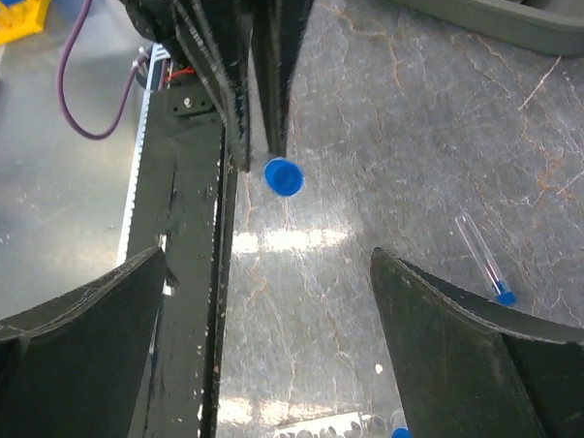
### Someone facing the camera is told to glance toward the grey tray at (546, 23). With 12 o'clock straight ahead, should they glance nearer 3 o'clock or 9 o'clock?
9 o'clock

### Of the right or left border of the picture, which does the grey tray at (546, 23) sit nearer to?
Right

